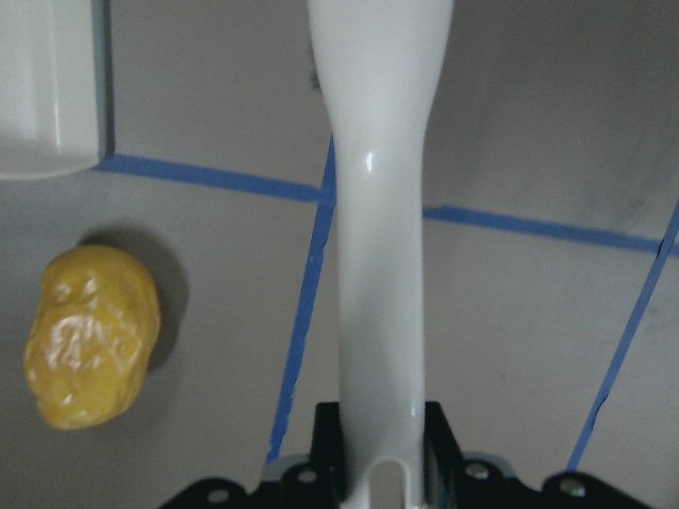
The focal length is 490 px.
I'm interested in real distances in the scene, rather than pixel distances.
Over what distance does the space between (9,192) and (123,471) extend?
188 mm

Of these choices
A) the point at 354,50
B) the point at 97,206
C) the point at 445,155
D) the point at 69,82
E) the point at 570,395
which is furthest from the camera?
the point at 570,395

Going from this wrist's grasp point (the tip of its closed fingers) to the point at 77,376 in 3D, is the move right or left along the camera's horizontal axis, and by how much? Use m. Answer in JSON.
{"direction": "left", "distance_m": 0.140}

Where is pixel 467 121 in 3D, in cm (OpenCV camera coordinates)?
(7.0, -7.5, 28.4)

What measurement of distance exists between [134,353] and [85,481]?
0.134 m

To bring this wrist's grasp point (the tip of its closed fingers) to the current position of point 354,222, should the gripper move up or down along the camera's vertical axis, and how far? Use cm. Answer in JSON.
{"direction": "up", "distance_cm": 6.8}

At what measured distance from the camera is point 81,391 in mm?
238

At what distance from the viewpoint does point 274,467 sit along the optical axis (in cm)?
11.8

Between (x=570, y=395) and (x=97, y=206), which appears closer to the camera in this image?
(x=97, y=206)

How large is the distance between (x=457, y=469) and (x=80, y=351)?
194mm

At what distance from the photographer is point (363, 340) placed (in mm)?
127

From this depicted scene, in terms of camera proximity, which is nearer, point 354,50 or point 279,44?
point 354,50

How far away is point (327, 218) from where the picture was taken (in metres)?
0.287

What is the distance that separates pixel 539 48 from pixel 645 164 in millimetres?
111

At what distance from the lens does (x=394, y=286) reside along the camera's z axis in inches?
4.93

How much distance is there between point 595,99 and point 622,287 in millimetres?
137

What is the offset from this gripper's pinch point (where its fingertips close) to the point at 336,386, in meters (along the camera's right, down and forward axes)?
(-0.017, 0.030, 0.168)

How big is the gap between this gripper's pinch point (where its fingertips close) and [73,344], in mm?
159

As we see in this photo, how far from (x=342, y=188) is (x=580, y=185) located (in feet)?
0.788

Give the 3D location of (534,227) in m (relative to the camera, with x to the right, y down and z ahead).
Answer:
(0.122, -0.015, 0.317)

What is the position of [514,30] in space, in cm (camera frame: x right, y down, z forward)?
(9.4, -12.3, 27.2)

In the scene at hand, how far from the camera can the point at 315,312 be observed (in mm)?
306

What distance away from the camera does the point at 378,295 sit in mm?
125

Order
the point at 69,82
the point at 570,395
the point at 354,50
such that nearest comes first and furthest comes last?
the point at 354,50 < the point at 69,82 < the point at 570,395

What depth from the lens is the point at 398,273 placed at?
0.410 ft

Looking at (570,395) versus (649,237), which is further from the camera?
(570,395)

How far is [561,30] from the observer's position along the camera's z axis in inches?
10.94
